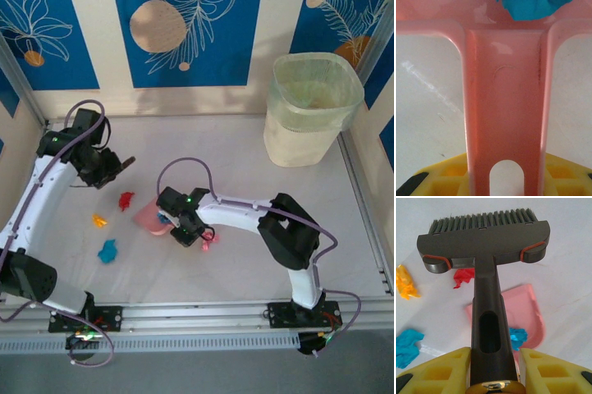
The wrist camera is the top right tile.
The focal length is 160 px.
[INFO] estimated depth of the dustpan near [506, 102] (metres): 0.055
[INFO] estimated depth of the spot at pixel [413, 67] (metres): 0.099
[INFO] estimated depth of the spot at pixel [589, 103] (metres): 0.098
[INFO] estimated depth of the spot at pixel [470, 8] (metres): 0.078
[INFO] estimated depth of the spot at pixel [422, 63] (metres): 0.098
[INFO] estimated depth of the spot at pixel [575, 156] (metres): 0.111
